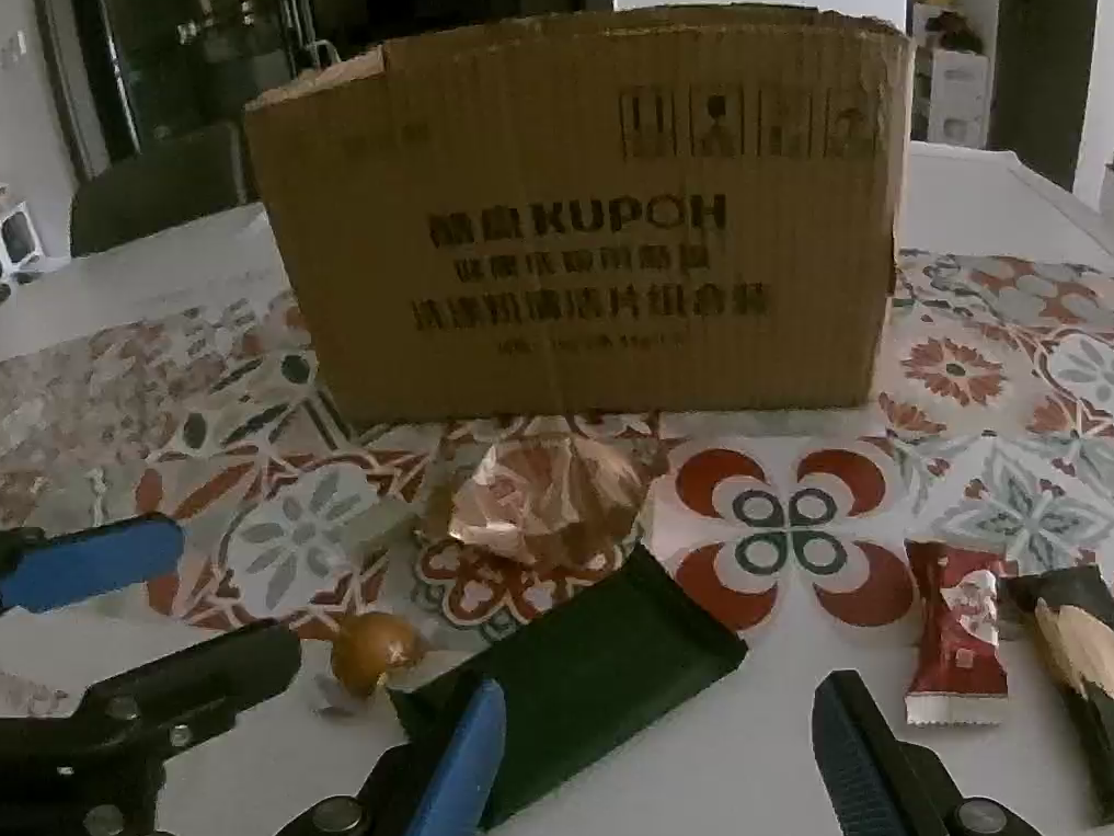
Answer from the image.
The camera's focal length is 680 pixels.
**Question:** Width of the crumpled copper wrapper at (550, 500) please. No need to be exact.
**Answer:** Around 4 cm across.

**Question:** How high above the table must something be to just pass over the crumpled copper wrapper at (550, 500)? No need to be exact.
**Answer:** It reaches 4 cm.

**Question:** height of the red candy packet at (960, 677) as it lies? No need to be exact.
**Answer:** It's 2 cm tall.

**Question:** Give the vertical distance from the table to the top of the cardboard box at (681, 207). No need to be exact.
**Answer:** It reaches 15 cm.

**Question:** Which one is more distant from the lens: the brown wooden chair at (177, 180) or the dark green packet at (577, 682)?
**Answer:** The brown wooden chair lies farther out.

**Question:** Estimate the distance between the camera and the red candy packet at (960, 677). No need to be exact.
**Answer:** It's about 16 cm away.

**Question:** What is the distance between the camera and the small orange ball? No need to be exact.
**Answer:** Somewhere near 18 cm.

